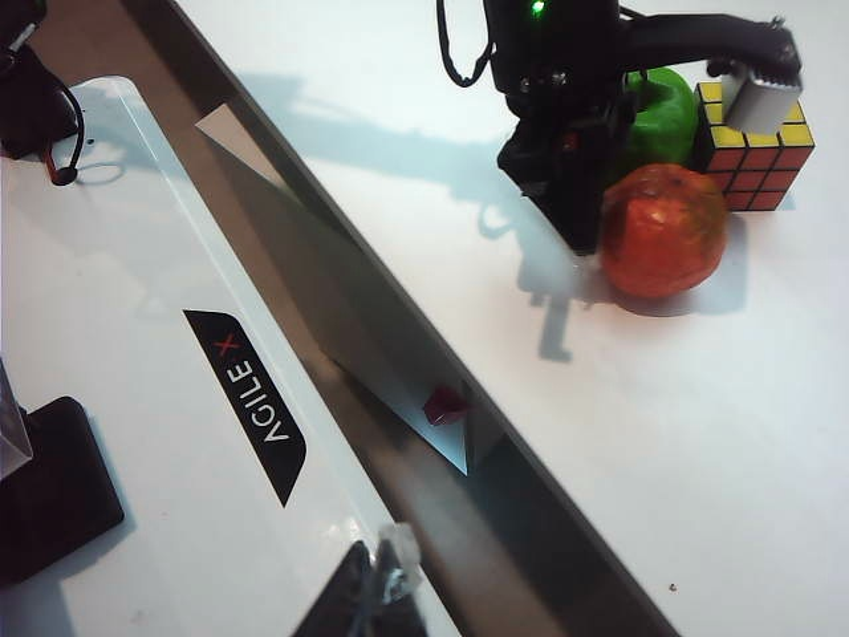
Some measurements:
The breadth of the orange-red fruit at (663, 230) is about 6.7 centimeters.
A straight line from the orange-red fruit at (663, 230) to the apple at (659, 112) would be 8.2 centimeters long.
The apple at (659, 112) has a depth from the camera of 35.5 centimeters.
